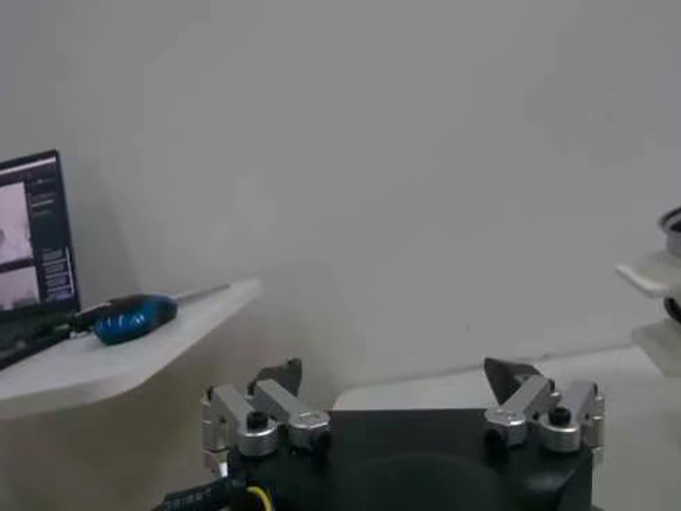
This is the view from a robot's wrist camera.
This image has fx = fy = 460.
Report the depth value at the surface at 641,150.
22.9 inches.

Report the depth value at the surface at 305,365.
29.3 inches.

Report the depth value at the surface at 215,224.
28.9 inches.

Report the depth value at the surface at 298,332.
28.9 inches.

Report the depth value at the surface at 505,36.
23.6 inches.

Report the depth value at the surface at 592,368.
23.2 inches.

